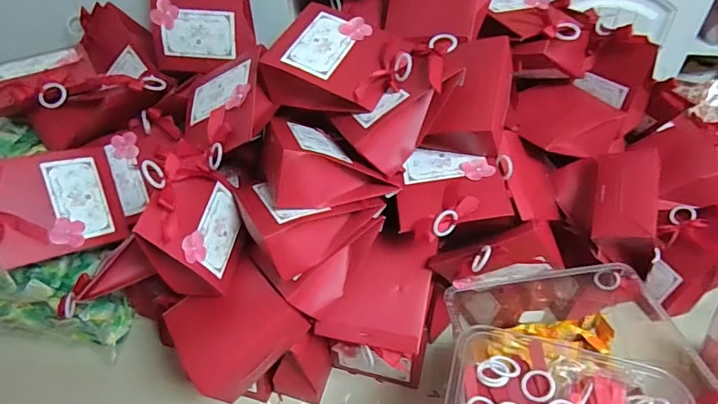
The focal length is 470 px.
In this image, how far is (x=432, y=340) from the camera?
2.762 ft

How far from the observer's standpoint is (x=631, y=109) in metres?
0.815

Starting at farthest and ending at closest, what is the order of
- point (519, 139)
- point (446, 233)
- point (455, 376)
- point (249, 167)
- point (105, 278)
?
point (249, 167) → point (519, 139) → point (105, 278) → point (446, 233) → point (455, 376)

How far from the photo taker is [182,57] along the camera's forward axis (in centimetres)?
79.6

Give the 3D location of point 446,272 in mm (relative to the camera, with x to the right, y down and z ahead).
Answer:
(124, 101, 672)

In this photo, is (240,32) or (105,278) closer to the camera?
(105,278)

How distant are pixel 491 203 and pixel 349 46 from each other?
0.973 feet

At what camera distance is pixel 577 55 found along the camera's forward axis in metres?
0.756

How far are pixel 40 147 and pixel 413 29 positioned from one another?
62.1 centimetres

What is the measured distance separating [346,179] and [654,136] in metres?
0.675

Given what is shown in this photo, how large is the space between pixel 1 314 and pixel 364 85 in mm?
701

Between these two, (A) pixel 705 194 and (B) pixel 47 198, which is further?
(A) pixel 705 194

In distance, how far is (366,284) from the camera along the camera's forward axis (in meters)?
0.667

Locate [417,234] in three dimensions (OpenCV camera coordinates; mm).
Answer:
(76, 42, 609)

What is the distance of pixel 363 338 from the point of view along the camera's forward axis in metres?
0.659

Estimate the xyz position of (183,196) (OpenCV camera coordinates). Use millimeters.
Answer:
(-222, -7, 596)

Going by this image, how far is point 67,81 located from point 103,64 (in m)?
0.149

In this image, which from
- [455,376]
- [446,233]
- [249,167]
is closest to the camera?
[455,376]

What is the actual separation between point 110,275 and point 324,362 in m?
0.351

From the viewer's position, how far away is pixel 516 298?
808 mm

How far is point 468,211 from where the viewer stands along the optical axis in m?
0.619

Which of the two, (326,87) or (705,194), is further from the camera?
(705,194)

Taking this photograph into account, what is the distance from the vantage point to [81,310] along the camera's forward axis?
756 mm
